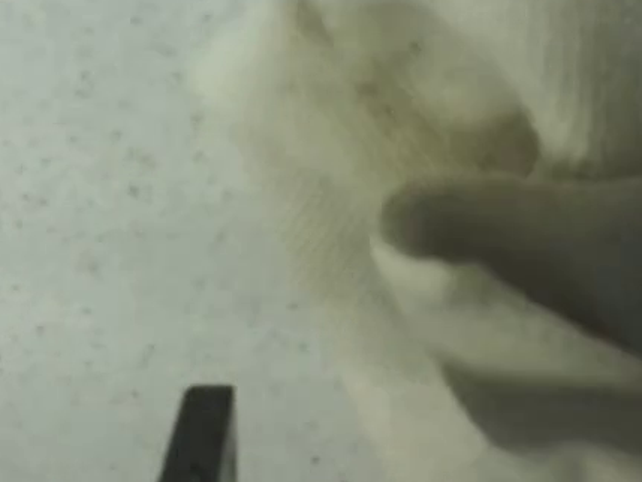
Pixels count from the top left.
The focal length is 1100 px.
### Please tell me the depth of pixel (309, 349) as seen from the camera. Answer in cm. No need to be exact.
Looks like 24 cm.

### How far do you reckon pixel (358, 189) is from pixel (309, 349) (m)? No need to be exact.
The distance is about 0.07 m.

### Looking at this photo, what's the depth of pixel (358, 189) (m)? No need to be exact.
0.18 m, roughly.

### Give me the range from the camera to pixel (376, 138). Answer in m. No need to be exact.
Close to 0.17 m.

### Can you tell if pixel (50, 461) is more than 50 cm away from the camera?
no

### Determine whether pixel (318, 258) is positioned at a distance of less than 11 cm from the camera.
no

